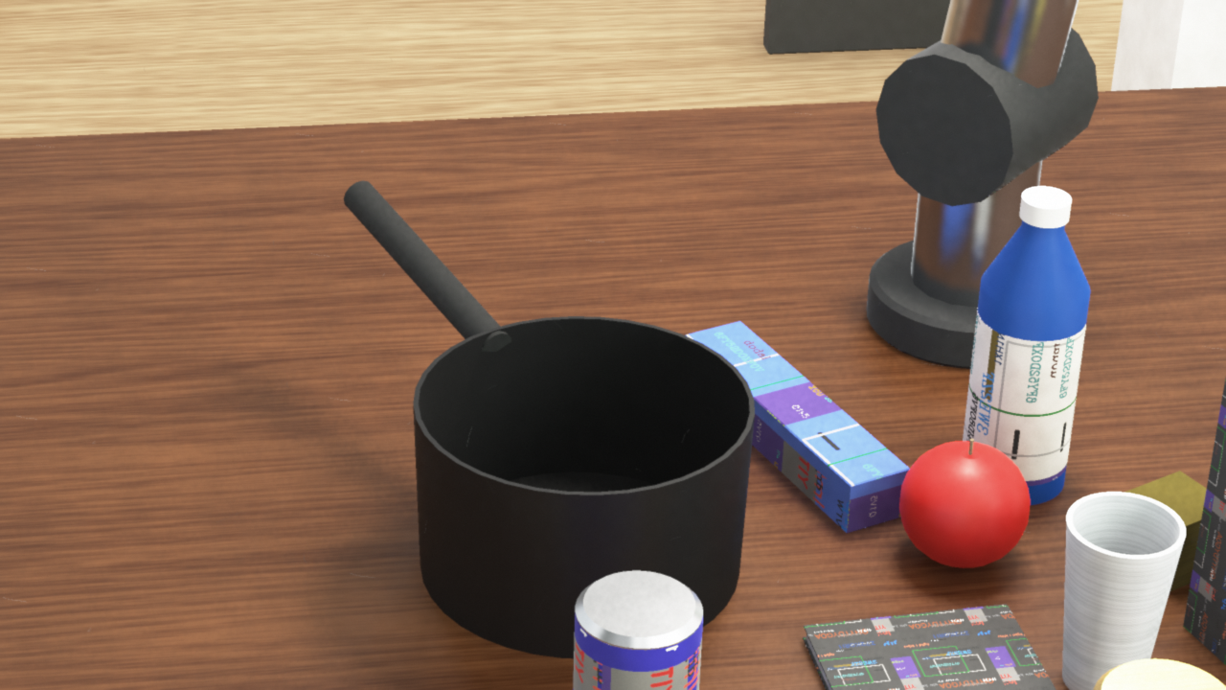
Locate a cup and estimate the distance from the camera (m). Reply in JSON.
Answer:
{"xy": [1116, 582], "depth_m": 1.417}

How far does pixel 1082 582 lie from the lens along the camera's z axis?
4.695ft

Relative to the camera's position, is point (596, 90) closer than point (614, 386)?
No

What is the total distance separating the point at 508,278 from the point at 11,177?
16.27 inches

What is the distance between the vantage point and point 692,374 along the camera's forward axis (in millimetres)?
1589

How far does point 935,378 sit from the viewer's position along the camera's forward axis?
1.775m

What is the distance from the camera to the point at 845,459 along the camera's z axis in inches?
63.61

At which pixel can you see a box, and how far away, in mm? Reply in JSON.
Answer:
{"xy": [811, 435], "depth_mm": 1639}

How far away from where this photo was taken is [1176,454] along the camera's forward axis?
1.699 metres

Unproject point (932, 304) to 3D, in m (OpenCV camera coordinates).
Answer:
(0.221, -0.028, 1.793)

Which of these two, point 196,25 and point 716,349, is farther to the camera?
point 196,25

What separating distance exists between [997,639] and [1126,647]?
8.6cm

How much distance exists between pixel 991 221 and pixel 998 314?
0.614 feet

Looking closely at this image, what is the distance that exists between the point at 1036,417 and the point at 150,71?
2.328 m

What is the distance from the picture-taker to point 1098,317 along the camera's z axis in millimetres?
1855

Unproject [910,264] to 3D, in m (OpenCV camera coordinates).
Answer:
(0.212, -0.058, 1.843)

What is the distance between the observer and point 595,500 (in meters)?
1.433

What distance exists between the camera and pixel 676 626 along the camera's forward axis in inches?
51.82

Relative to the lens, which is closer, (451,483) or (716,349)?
(451,483)
